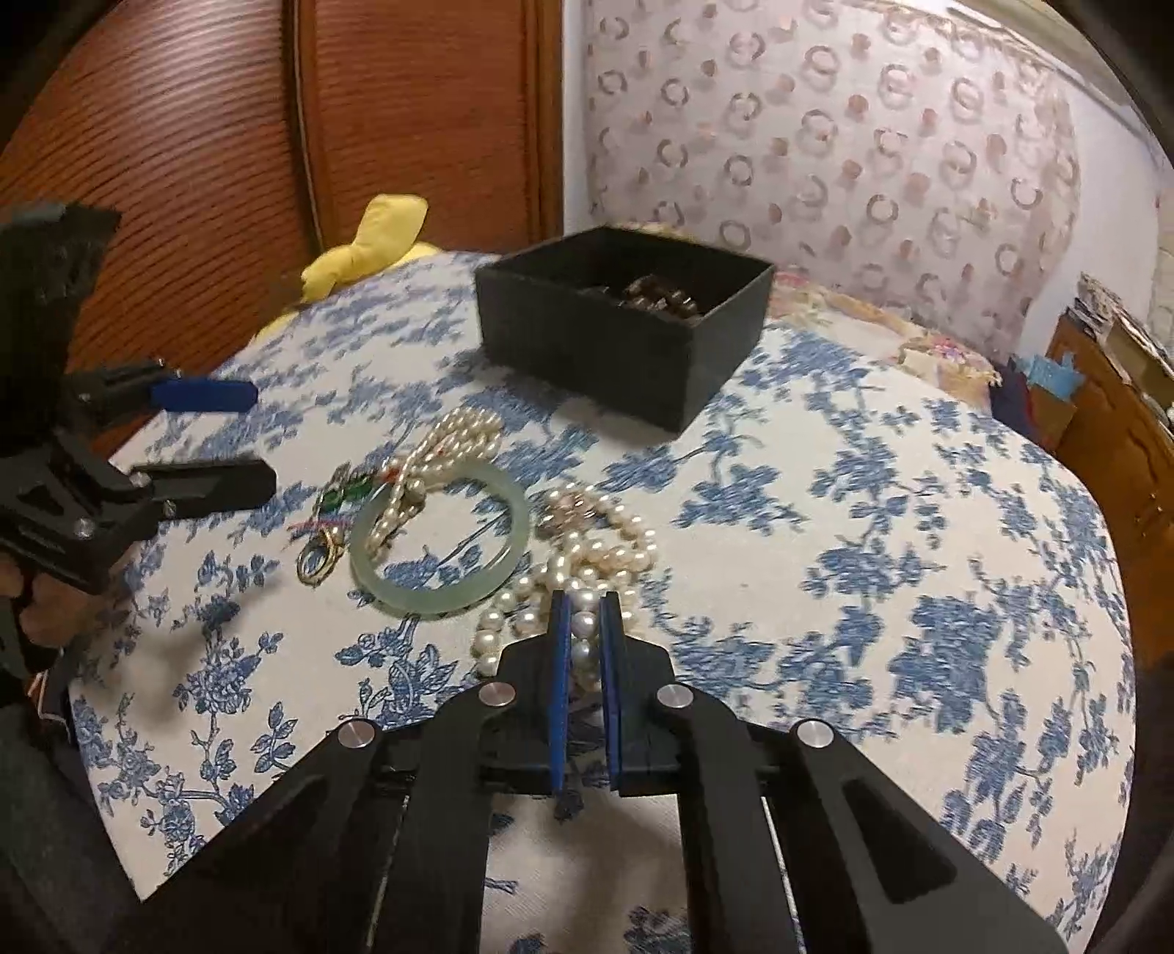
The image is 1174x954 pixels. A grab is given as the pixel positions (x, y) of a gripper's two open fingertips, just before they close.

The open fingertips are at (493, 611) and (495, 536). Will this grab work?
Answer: No

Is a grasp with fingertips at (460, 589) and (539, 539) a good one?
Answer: No

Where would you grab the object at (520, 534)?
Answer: [[465, 543], [539, 586]]

